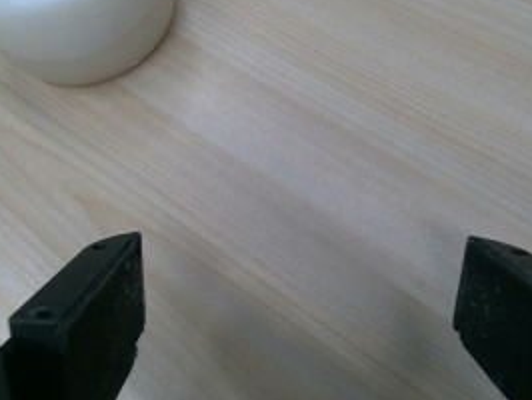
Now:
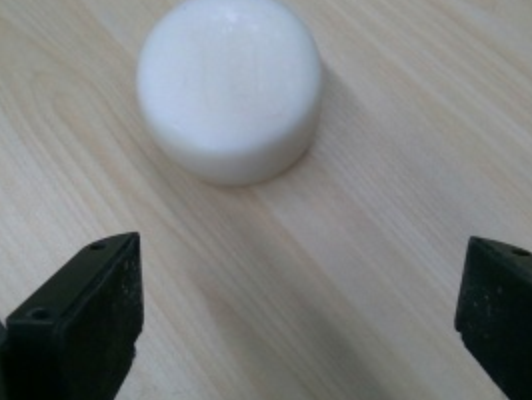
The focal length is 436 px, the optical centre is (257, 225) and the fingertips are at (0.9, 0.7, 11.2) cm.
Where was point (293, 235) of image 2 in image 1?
[173, 116]
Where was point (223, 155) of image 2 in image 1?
[42, 7]
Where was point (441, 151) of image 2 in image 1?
out of view
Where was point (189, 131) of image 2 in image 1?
out of view
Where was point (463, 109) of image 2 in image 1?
out of view
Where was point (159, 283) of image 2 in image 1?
[28, 203]
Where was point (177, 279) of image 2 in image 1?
[48, 193]
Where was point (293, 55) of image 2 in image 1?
out of view
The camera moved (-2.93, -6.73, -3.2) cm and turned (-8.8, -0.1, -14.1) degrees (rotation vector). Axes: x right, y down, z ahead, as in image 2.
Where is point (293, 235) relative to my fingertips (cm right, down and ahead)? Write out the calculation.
In image 1: (173, 116)
Lens distortion: small
Corrected for the turn = (173, 116) rotated by (8.8, 0.1, 14.1) degrees = (208, 24)
Disparity in y = 24 - 235 = -211 px
Pixels from centre = 24 - 225 = -201 px
Depth = (focal length * move down - pixels from centre * move ahead) / disparity = (436 * (-6.73) - (-201) * (-3.2)) / (-211) = (-2934.28 - 643.2) / (-211) = -3577.48 / (-211) = 17.0 cm
Right of the camera = (x - centre x) * depth / focal length = (293 - 257) * 17.0 / 436 = 1.4 cm
Down from the camera = (y - centre y) * depth / focal length = (235 - 225) * 17.0 / 436 = 0.4 cm
From the fingertips = (right, down, depth) - fingertips = (1.4, 0.4, 17.0) - (0.9, 0.7, 11.2) = (0.5, -0.3, 5.8) cm
Between the fingers? no
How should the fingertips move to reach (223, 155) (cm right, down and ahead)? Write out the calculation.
In image 1: (42, 7)
Lens distortion: small
Corrected for the turn = (42, 7) rotated by (8.8, 0.1, 14.1) degrees = (95, -137)
Disparity in y = -137 - 155 = -292 px
Pixels from centre = -137 - 225 = -362 px
Depth = (focal length * move down - pixels from centre * move ahead) / disparity = (436 * (-6.73) - (-362) * (-3.2)) / (-292) = (-2934.28 - 1158.4) / (-292) = -4092.68 / (-292) = 14.0 cm
Right of the camera = (x - centre x) * depth / focal length = (223 - 257) * 14.0 / 436 = -1.1 cm
Down from the camera = (y - centre y) * depth / focal length = (155 - 225) * 14.0 / 436 = -2.2 cm
From the fingertips = (right, down, depth) - fingertips = (-1.1, -2.2, 14.0) - (0.9, 0.7, 11.2) = (-2.0, -2.9, 2.8) cm
Between the fingers? no
